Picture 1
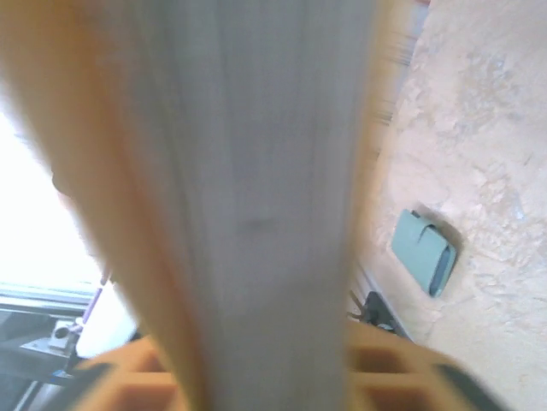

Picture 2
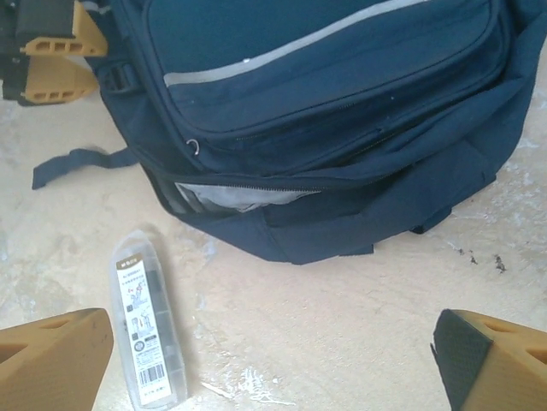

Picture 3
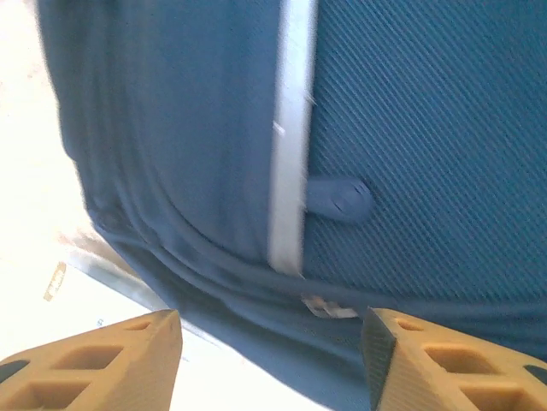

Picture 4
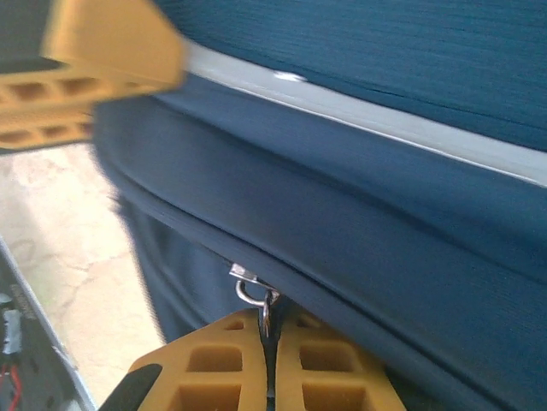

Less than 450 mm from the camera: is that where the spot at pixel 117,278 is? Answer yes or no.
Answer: Yes
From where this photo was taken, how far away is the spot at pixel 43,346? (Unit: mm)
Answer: Around 276 mm
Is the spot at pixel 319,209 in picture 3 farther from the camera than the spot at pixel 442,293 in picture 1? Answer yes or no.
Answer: No
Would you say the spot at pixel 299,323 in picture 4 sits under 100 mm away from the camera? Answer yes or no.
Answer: Yes
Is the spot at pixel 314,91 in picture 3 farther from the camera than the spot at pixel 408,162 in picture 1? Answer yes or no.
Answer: No
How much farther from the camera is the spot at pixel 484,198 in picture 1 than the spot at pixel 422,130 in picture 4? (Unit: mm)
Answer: 290 mm
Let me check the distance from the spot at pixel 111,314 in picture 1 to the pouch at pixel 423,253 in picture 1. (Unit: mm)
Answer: Around 374 mm
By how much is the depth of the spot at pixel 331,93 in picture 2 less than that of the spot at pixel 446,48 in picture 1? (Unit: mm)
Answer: 263 mm
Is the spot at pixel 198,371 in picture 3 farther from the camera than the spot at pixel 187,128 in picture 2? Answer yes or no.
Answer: No
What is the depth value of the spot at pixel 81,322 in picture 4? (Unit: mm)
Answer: Around 262 mm
